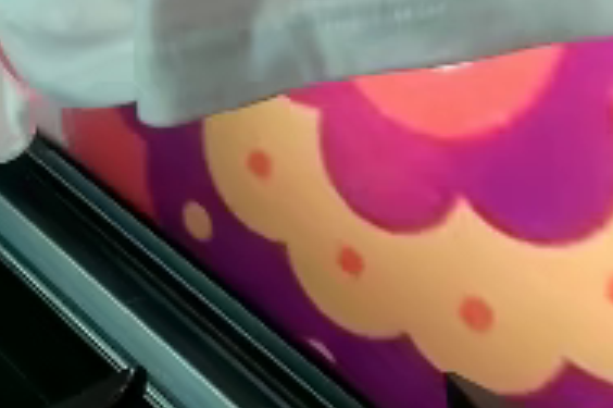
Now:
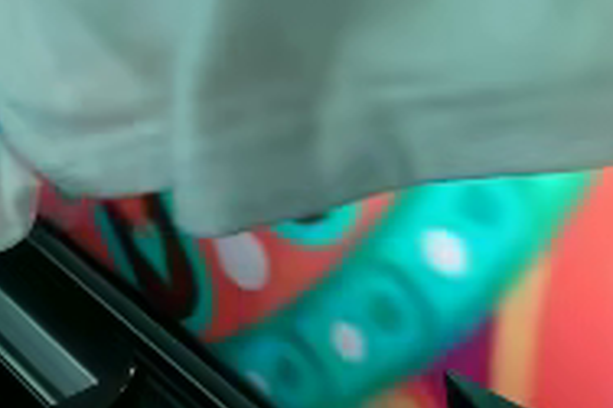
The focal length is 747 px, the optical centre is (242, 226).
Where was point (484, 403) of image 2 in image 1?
on the gripper
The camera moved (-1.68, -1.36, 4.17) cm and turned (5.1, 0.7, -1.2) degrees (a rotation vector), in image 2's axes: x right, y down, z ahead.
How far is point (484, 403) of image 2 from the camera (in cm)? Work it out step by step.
In image 1: it moves with the camera, so can't triangulate
Estimated depth: about 16.8 cm
